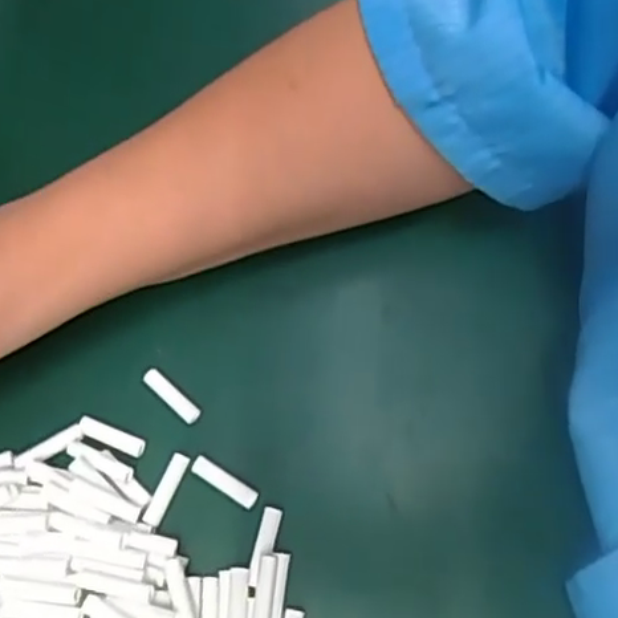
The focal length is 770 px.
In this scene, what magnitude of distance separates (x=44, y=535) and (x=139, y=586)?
3.3 centimetres

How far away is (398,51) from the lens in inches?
9.13

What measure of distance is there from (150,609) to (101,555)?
2.1cm

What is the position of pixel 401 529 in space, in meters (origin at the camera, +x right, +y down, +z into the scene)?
(0.029, 0.067, 0.247)

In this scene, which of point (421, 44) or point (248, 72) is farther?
point (248, 72)

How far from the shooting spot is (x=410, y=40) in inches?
9.06

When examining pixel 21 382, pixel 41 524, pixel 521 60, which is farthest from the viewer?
pixel 21 382

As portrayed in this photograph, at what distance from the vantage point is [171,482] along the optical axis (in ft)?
0.824

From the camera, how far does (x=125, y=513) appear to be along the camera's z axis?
244 mm

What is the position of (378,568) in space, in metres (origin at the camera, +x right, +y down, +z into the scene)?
(0.022, 0.077, 0.243)

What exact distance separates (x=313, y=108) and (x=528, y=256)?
94 mm

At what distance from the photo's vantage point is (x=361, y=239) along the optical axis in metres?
0.279

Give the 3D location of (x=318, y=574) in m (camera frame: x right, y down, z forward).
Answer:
(0.003, 0.079, 0.241)

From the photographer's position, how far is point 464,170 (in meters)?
0.249

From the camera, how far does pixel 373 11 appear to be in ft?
0.783

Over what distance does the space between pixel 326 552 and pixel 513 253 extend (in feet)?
0.393

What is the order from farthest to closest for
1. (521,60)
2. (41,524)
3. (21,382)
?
1. (21,382)
2. (41,524)
3. (521,60)

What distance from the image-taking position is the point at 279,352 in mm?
270

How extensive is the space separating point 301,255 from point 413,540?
0.102 meters

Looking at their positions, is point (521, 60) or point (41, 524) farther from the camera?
point (41, 524)

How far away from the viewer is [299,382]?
0.266 m

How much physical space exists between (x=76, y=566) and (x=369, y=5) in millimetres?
193

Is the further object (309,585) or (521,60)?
(309,585)
